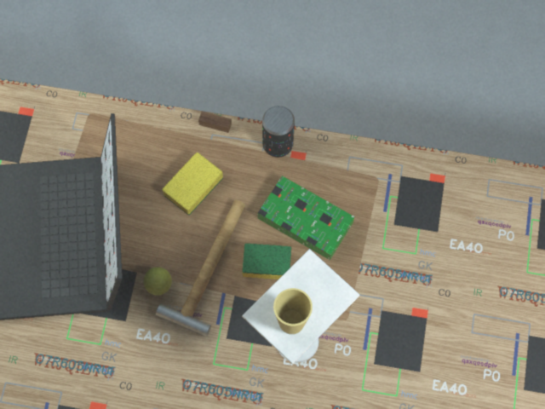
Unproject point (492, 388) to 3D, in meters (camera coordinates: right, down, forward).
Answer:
(0.433, 0.361, 2.150)

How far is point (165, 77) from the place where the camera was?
318.3 cm

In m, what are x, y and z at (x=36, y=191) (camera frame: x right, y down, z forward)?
(-0.492, -0.027, 2.280)

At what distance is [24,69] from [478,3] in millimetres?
1358

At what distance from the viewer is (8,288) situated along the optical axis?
2.21 meters

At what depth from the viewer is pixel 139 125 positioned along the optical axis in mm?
2348

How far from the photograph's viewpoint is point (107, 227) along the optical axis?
7.123 feet

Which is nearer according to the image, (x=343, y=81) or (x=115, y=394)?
(x=115, y=394)

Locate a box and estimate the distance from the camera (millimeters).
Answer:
(306, 217), 2234 millimeters

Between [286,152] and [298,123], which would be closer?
[286,152]

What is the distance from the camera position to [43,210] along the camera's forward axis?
226.3 centimetres

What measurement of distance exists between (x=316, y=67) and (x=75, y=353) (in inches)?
52.87

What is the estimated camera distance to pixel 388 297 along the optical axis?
7.267 ft

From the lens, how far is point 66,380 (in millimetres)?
2151

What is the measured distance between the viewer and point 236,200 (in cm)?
226.3

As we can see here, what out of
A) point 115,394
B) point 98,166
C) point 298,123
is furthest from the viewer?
point 298,123

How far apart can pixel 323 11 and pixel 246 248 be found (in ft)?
4.13

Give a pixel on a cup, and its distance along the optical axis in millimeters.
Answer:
[292,310], 1924 millimeters

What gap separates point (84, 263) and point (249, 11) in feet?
4.23
